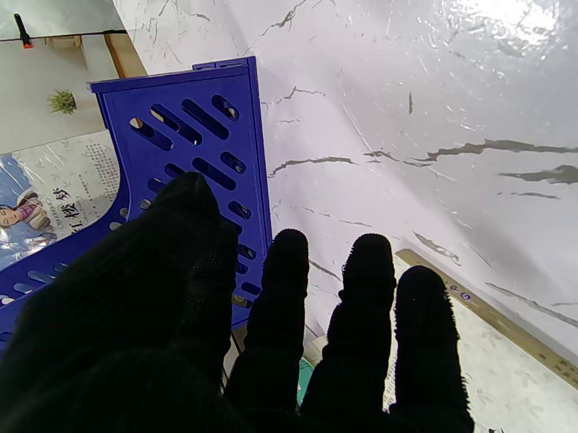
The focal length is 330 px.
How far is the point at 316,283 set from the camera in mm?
286

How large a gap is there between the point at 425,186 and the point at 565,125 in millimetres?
59

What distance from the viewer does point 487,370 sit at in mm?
152

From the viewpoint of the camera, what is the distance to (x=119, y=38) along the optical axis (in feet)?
3.309

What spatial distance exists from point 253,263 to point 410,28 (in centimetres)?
24.7

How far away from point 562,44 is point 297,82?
0.151 metres

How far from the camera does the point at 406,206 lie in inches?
7.00

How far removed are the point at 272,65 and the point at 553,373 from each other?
239 mm

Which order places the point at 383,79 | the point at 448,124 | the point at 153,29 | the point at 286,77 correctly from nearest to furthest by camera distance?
1. the point at 448,124
2. the point at 383,79
3. the point at 286,77
4. the point at 153,29

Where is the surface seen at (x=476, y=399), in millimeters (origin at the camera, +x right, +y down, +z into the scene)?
(89, 87, 160)

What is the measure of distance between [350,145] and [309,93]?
0.049 metres

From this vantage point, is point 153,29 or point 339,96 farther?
point 153,29

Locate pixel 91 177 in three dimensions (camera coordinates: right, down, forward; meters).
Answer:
(-0.210, -0.042, 0.334)

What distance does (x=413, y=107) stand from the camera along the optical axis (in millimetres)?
157

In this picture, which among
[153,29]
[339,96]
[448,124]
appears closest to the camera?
[448,124]

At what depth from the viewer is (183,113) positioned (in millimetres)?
258

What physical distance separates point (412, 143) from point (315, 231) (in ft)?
0.384

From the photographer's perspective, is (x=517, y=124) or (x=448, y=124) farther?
(x=448, y=124)

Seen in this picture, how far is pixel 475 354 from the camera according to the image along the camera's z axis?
155mm

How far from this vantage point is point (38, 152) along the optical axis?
0.308 metres

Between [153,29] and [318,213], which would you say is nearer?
[318,213]

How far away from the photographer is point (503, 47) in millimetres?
121

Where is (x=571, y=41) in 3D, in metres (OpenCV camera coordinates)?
(0.084, -0.052, 0.105)
